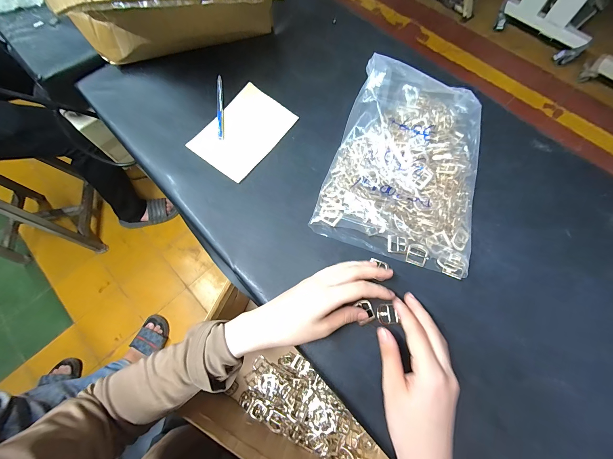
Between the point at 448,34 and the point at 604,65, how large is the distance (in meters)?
0.75

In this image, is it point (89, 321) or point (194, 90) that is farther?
point (89, 321)

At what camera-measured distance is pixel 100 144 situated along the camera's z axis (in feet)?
1.73

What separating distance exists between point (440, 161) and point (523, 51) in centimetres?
172.0

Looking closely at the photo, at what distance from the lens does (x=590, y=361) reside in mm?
298

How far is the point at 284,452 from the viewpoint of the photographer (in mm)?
381

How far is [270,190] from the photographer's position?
382 mm

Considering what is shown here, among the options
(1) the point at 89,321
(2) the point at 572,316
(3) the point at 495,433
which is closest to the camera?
(3) the point at 495,433

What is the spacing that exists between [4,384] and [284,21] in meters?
1.32

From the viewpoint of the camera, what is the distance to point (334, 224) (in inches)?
14.12

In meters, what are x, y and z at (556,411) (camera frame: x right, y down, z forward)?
(0.270, 0.196, 0.283)

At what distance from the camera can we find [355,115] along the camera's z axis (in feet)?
1.24

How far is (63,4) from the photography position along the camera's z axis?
279 mm

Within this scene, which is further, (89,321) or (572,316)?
(89,321)

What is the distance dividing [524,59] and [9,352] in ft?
8.79

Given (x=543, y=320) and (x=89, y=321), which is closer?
(x=543, y=320)

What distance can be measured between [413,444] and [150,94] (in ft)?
1.89

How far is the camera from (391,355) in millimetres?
269

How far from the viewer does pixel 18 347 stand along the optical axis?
91.6cm

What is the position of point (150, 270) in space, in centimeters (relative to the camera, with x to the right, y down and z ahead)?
(-61.2, 16.1, 102.8)

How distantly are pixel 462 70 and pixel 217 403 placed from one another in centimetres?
175.0

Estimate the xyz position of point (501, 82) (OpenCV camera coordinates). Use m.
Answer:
(1.014, -0.763, 1.364)

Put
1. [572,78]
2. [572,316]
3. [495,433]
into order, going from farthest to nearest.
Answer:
[572,78]
[572,316]
[495,433]
